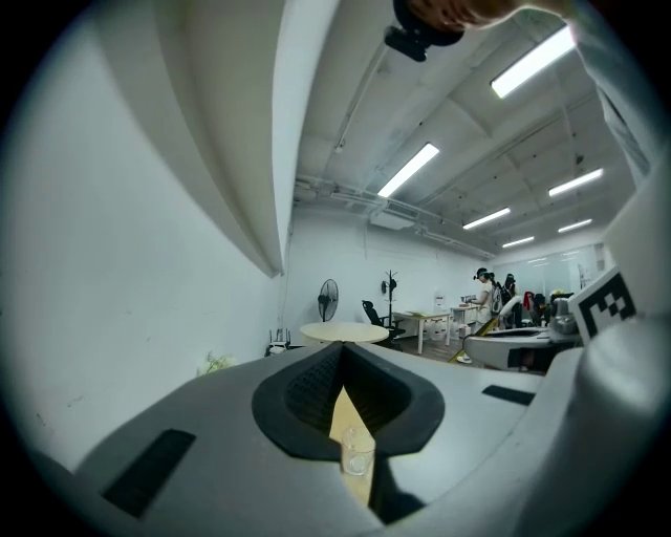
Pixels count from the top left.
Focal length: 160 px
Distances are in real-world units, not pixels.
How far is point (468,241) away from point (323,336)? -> 5.71m.
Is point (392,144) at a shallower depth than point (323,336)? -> No.
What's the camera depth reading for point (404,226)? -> 3.62m.
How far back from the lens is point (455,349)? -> 2.60m.
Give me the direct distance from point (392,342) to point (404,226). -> 2.74m.
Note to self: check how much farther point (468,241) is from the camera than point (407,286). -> 0.61m.
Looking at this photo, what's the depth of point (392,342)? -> 3.21m.
